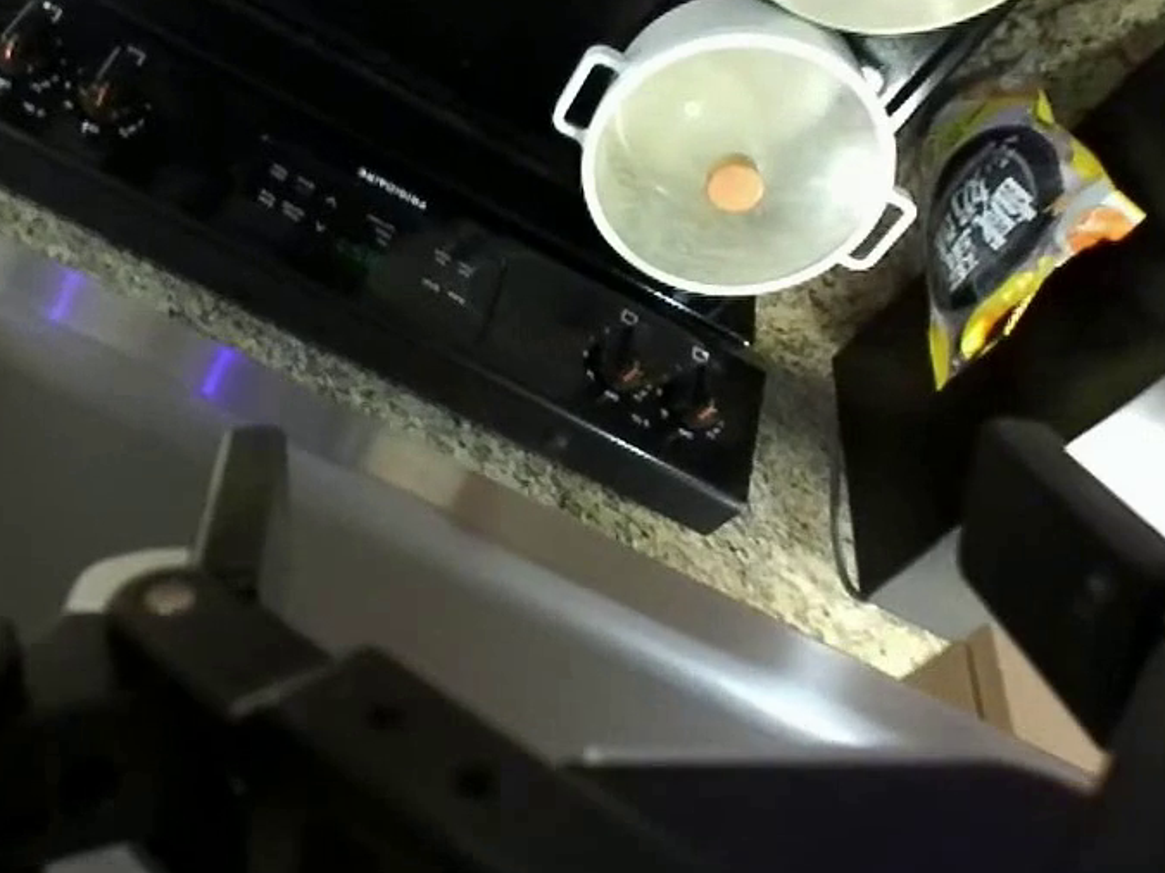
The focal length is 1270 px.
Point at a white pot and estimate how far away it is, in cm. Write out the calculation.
Pixel: (739, 92)
Endpoints: (589, 210), (876, 96)
Apparent span = √((876 - 589)² + (210 - 96)²) = 309 px
Real span ≈ 22.5 cm
Distance from the camera = focal length × real span / apparent span = 1270 × 22.5 / 309 = 92.5 cm
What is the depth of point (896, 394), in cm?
109.7
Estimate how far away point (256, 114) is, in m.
1.04
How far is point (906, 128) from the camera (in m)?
1.05
